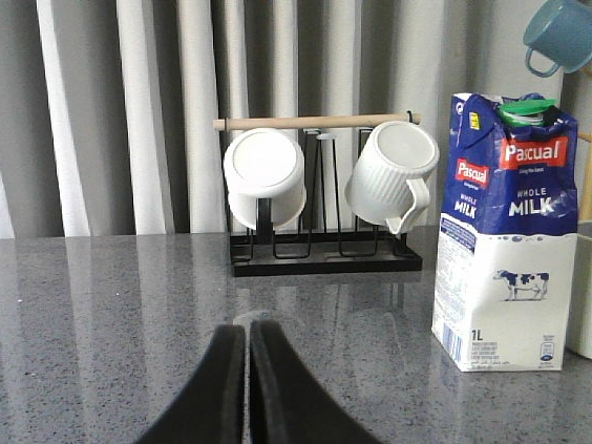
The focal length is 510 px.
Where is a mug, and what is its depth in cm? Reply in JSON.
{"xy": [385, 189], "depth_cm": 54.9}
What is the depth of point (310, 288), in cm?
55.0
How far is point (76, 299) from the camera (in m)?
0.534
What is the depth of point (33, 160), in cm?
75.4
